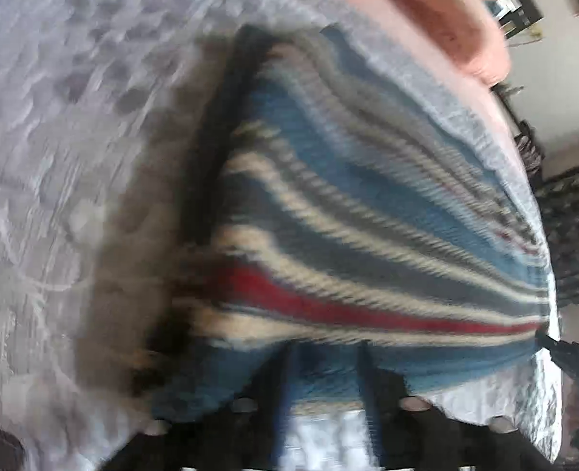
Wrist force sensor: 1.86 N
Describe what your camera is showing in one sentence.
A folded piece of striped fabric in blue, grey, cream and dark red lies on a light patterned cover, with dark gripper parts blurred at the bottom edge and something pink near the top.
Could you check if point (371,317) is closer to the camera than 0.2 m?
yes
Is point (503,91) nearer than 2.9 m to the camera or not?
yes
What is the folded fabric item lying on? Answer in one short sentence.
It is lying on a pale, patterned cover with a quilted look.
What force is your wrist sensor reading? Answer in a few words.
1.86 N
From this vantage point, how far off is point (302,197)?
0.121 m
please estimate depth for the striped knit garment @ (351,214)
0.135 m
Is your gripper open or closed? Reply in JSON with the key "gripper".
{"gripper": "open"}
